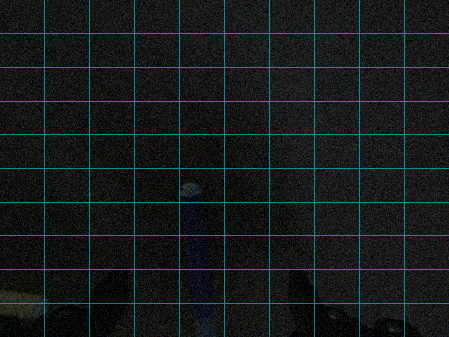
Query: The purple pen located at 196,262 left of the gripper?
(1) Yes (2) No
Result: 1
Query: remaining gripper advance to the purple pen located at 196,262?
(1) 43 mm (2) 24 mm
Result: 2
